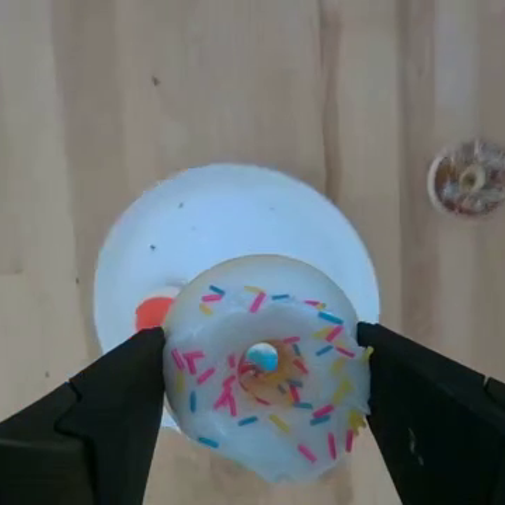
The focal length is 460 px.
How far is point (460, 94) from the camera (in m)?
0.28
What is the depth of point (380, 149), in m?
0.29
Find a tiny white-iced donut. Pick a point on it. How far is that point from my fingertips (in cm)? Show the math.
Where the fingertips would meet: pixel (256, 336), depth ≈ 11.0 cm
Tiny white-iced donut: pixel (274, 411), depth ≈ 9.6 cm
Ahead = object depth - fingertip depth = 9.6 - 11.0 = -1.4 cm
Right of the fingertips ≈ 0.3 cm
Down from the fingertips ≈ 1.4 cm
Straight-line distance = √(ahead² + right² + down²) = √((-1.4)² + 0.3² + 1.4²) = 2.0 cm
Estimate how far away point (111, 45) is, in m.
0.31
